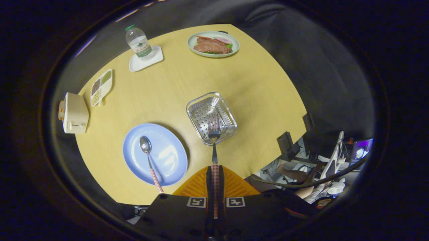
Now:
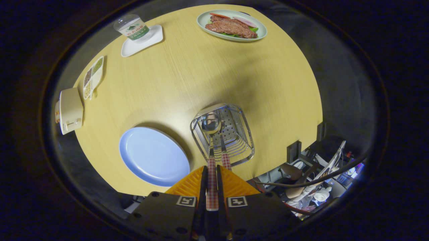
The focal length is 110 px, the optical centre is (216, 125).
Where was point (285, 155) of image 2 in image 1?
[277, 147]
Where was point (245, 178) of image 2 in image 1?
[243, 176]
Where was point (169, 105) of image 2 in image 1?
[170, 109]
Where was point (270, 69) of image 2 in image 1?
[246, 76]
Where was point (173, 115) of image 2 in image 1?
[173, 116]
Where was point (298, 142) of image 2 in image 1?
[286, 132]
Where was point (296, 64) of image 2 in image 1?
[268, 69]
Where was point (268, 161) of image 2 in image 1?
[262, 154]
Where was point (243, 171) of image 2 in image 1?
[240, 167]
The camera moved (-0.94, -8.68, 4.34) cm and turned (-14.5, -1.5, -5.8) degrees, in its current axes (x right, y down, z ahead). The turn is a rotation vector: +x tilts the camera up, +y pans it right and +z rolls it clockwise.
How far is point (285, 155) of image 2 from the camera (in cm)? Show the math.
Match in image 1: (277, 147)
Lens distortion: too large to triangulate
Depth by eye ~ 30.4 cm
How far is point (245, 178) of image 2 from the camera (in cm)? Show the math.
Match in image 1: (243, 176)
Lens distortion: too large to triangulate
Depth by eye ~ 30.8 cm
